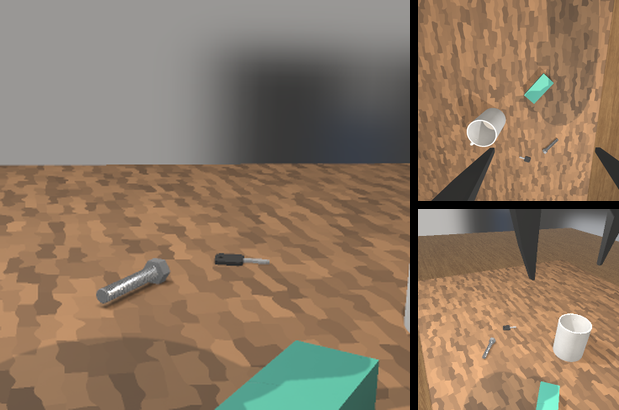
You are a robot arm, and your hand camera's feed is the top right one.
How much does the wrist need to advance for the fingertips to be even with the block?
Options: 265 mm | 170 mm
265 mm
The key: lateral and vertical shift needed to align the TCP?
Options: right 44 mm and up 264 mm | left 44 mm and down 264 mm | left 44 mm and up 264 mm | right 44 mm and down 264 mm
left 44 mm and down 264 mm
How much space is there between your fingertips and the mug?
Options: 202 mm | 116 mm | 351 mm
351 mm
